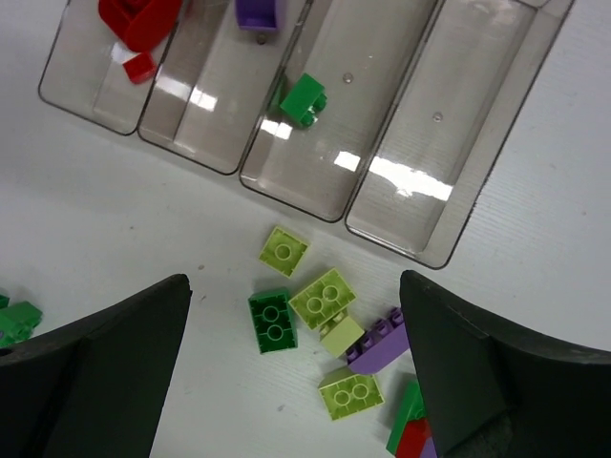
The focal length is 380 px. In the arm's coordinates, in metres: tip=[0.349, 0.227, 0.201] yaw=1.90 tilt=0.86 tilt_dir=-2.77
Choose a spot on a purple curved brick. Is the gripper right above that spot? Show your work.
Purple curved brick: pixel (385, 343)
Going straight down, the gripper lands at: (311, 251)
Offset right in the image ≈ 0.058 m
Offset up in the image ≈ -0.071 m
Image right, in the arm's axes = (cos(yaw), sin(yaw)) = (cos(1.90), sin(1.90)) = (-0.323, 0.946)
Image up, in the arm's axes = (-sin(yaw), cos(yaw)) = (-0.946, -0.323)
Move = offset right * image right + offset up * image up = 0.058 * (-0.323, 0.946) + (-0.071) * (-0.946, -0.323) = (0.048, 0.078) m
Goal = tip + move = (0.349, 0.227) + (0.048, 0.078) = (0.397, 0.305) m
Distance to move = sqrt(0.048^2 + 0.078^2) = 0.092 m
Lined up (within 0.02 m)? 0.092 >= 0.02, so no
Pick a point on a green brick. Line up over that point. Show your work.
Green brick: pixel (329, 295)
Going straight down, the gripper lands at: (311, 251)
Offset right in the image ≈ 0.016 m
Offset up in the image ≈ -0.035 m
Image right, in the arm's axes = (cos(yaw), sin(yaw)) = (cos(1.90), sin(1.90)) = (-0.323, 0.946)
Image up, in the arm's axes = (-sin(yaw), cos(yaw)) = (-0.946, -0.323)
Move = offset right * image right + offset up * image up = 0.016 * (-0.323, 0.946) + (-0.035) * (-0.946, -0.323) = (0.028, 0.026) m
Goal = tip + move = (0.349, 0.227) + (0.028, 0.026) = (0.377, 0.253) m
Distance to move = sqrt(0.028^2 + 0.026^2) = 0.038 m
Lined up before moving (within 0.02 m)? 0.038 >= 0.02, so no
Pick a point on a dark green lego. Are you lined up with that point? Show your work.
Dark green lego: pixel (270, 310)
Going straight down, the gripper lands at: (311, 251)
Offset right in the image ≈ -0.033 m
Offset up in the image ≈ -0.048 m
Image right, in the arm's axes = (cos(yaw), sin(yaw)) = (cos(1.90), sin(1.90)) = (-0.323, 0.946)
Image up, in the arm's axes = (-sin(yaw), cos(yaw)) = (-0.946, -0.323)
Move = offset right * image right + offset up * image up = -0.033 * (-0.323, 0.946) + (-0.048) * (-0.946, -0.323) = (0.056, -0.016) m
Goal = tip + move = (0.349, 0.227) + (0.056, -0.016) = (0.405, 0.211) m
Distance to move = sqrt(0.056^2 + (-0.016)^2) = 0.058 m
Lined up (within 0.02 m)? 0.058 >= 0.02, so no
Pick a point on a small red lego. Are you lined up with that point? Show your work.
Small red lego: pixel (140, 69)
Going straight down, the gripper lands at: (311, 251)
Offset right in the image ≈ -0.137 m
Offset up in the image ≈ 0.152 m
Image right, in the arm's axes = (cos(yaw), sin(yaw)) = (cos(1.90), sin(1.90)) = (-0.323, 0.946)
Image up, in the arm's axes = (-sin(yaw), cos(yaw)) = (-0.946, -0.323)
Move = offset right * image right + offset up * image up = -0.137 * (-0.323, 0.946) + 0.152 * (-0.946, -0.323) = (-0.100, -0.179) m
Goal = tip + move = (0.349, 0.227) + (-0.100, -0.179) = (0.249, 0.048) m
Distance to move = sqrt((-0.100)^2 + (-0.179)^2) = 0.205 m
Lined up (within 0.02 m)? 0.205 >= 0.02, so no
